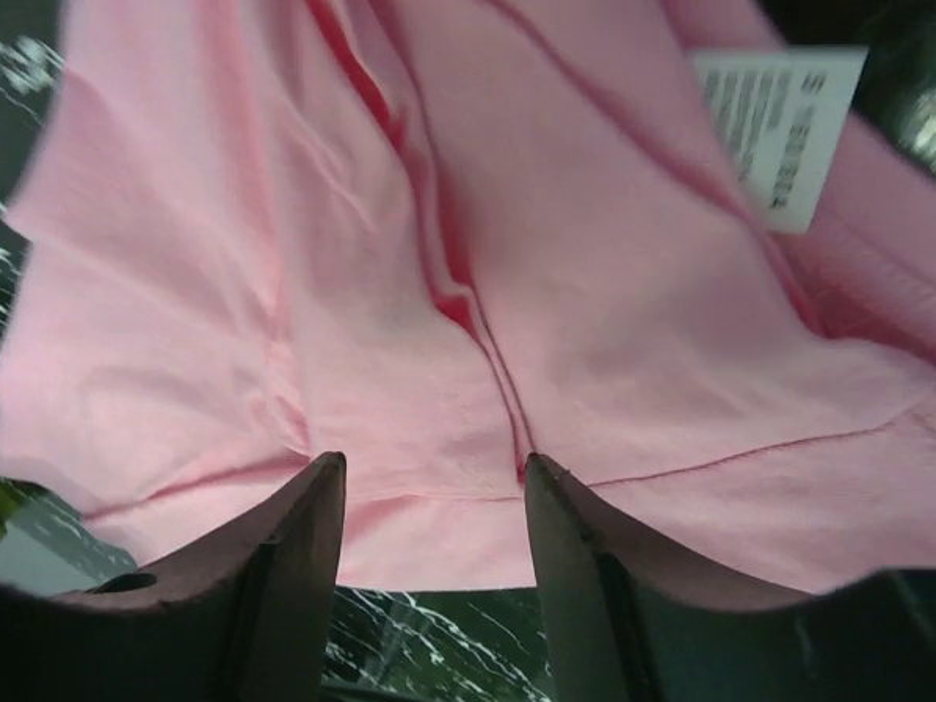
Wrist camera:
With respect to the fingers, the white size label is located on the right.
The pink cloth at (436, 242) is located 5.3 centimeters from the end effector's fingertips.
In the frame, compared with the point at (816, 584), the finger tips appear higher.
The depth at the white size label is 10.0 centimeters.
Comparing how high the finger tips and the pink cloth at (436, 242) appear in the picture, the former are lower.
